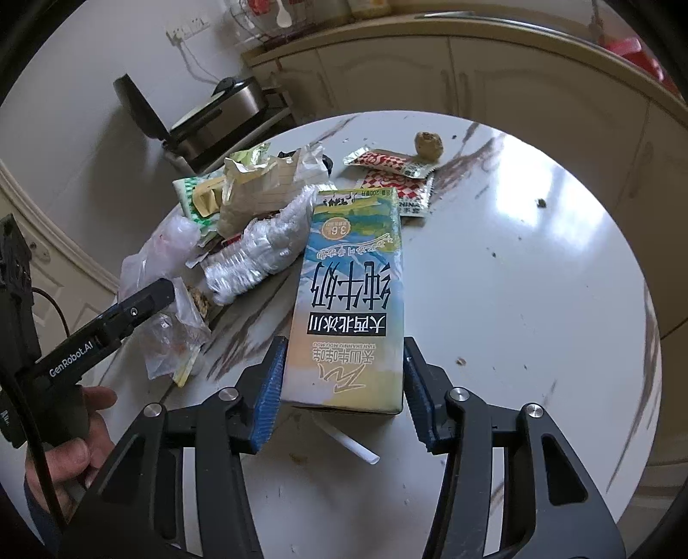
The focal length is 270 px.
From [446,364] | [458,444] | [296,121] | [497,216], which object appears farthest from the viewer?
[296,121]

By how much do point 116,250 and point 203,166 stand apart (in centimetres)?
56.0

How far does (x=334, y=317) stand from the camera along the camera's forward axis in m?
0.11

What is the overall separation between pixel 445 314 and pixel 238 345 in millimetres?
135

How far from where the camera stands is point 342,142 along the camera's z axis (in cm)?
26.0

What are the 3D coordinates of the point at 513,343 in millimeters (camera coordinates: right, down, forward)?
(91, 35, 114)

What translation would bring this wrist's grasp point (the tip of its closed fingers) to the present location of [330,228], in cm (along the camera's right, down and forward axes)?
(-0.6, -6.2, 0.3)

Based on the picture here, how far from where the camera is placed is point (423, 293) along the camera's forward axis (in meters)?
0.15

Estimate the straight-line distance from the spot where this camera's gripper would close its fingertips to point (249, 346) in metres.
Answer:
0.07

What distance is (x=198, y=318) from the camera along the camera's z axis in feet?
0.53

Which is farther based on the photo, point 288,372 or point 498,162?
point 498,162

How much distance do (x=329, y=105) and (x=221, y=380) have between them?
88.0cm

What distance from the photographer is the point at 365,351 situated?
0.332 feet

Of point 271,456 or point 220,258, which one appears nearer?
point 271,456

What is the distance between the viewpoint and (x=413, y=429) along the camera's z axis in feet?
0.36

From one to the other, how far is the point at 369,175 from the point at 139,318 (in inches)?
8.12

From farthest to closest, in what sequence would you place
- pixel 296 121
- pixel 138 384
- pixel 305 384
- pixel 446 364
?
1. pixel 296 121
2. pixel 138 384
3. pixel 446 364
4. pixel 305 384

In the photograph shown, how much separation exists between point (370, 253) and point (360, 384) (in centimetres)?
5.8

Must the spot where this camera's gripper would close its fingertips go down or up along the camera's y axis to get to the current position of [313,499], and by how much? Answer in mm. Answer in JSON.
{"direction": "down", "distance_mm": 82}

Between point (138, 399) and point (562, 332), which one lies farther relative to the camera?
point (138, 399)

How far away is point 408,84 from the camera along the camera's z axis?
50.2cm

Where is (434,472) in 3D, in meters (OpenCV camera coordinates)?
(0.045, 0.094, 0.096)

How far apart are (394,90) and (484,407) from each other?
0.72 meters

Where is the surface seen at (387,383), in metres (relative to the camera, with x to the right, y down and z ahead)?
(0.018, 0.040, 0.094)

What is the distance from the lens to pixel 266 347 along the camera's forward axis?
0.16 metres

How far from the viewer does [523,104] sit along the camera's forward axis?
34.4 cm

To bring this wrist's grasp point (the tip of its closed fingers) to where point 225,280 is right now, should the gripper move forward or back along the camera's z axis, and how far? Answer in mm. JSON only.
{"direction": "forward", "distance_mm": 39}
